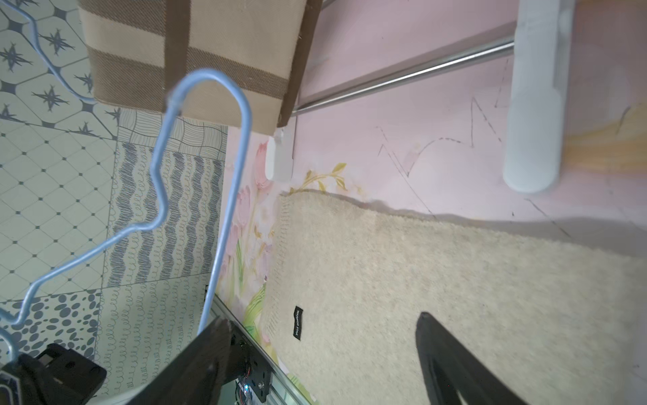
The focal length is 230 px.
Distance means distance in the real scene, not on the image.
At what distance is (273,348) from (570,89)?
527 millimetres

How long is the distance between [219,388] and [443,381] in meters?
0.082

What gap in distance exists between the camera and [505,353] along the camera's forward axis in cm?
19.5

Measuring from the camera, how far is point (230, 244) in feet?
2.125

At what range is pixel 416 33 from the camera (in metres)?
0.288

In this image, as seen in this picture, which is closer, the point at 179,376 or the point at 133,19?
the point at 179,376

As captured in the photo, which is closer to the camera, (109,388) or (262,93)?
(262,93)

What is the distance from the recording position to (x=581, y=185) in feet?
0.594

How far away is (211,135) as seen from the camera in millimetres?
735

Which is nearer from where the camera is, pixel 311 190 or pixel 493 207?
pixel 493 207

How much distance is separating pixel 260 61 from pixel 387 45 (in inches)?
7.04

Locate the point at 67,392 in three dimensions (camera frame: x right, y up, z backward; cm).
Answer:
(-21.8, -15.6, -19.5)

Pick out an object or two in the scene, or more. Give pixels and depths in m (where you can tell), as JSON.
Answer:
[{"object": "scarf", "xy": [420, 280], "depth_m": 0.247}, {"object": "hanger", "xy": [230, 196]}]

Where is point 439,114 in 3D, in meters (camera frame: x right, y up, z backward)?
(0.137, 0.090, -0.262)

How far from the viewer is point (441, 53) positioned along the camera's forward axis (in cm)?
26.4

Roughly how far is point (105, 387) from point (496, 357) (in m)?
0.900

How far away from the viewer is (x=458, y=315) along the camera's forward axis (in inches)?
8.70

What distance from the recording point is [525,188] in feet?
0.570
